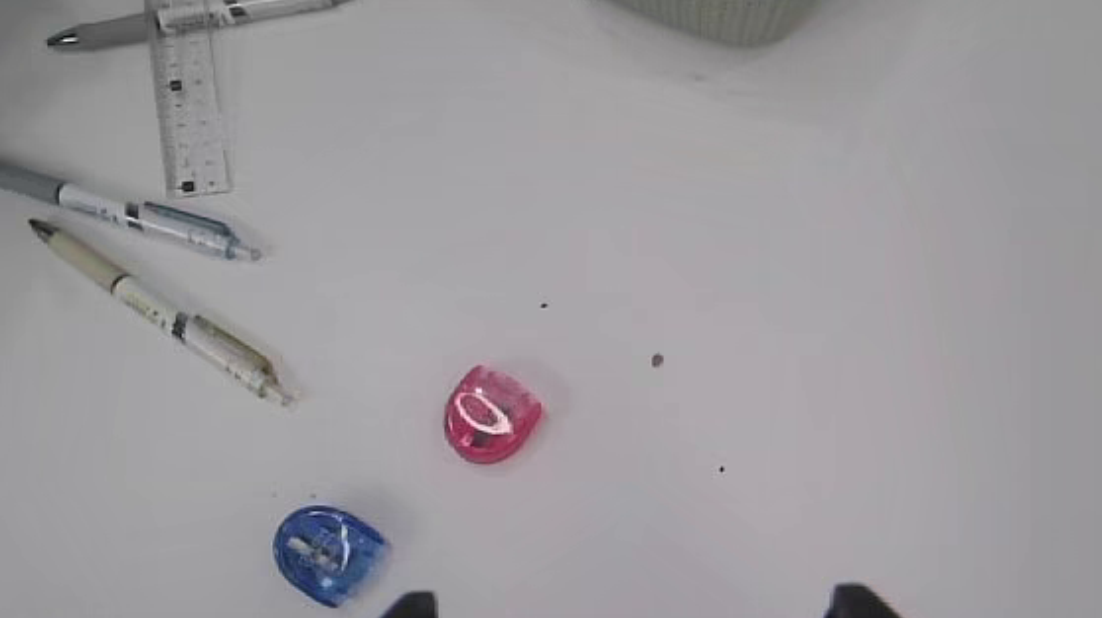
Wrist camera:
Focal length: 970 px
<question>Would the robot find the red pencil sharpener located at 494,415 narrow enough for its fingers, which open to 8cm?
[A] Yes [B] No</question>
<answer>A</answer>
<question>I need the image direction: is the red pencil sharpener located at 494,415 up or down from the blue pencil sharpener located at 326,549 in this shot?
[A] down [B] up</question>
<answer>B</answer>
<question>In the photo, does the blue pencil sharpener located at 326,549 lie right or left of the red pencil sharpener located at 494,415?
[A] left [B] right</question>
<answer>A</answer>
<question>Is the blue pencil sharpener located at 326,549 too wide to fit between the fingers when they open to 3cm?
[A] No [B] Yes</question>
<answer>B</answer>
